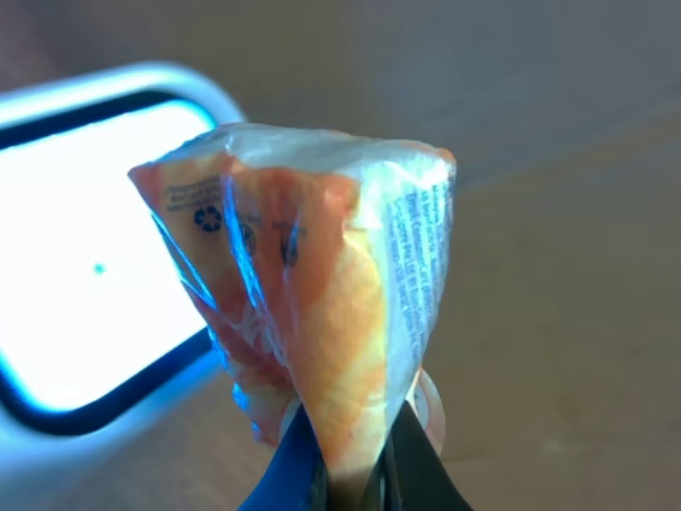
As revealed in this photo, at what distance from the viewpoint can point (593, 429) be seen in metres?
0.203

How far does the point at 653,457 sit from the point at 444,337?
0.354 ft

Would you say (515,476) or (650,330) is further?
(515,476)

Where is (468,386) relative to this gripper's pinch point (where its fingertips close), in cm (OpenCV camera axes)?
(5.7, 3.0, 12.7)

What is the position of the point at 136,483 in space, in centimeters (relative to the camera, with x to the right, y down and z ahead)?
(-7.7, 8.7, 17.9)

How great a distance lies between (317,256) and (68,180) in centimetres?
8.9

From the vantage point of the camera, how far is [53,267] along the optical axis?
4.54 inches

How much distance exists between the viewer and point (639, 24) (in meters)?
0.129

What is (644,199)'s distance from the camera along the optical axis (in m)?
0.150

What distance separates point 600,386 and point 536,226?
3.18 inches

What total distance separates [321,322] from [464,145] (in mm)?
123

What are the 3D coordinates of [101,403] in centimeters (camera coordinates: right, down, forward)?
(-5.7, 3.6, 11.4)

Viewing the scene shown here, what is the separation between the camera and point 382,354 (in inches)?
2.78

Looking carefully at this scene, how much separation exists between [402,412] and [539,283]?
0.121 m

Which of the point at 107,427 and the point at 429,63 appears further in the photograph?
the point at 429,63

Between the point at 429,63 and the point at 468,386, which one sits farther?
the point at 468,386

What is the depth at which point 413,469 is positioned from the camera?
64 mm

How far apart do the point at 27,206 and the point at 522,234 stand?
0.518 ft

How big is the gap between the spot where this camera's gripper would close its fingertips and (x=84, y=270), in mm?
81

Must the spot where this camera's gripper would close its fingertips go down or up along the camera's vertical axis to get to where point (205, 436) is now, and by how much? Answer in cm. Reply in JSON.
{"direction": "down", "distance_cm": 4.5}

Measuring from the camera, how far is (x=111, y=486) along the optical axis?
0.173 m

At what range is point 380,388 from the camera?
7.2 centimetres

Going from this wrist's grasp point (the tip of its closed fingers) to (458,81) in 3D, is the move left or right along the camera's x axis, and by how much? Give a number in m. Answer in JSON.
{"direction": "right", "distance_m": 0.036}

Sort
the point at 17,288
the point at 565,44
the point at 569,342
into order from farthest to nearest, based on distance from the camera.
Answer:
1. the point at 569,342
2. the point at 565,44
3. the point at 17,288

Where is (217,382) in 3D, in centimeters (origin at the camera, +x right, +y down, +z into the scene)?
(-5.7, 6.0, 22.0)

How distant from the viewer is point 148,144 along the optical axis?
0.444 feet

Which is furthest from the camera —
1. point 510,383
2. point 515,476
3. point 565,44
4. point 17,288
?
point 515,476
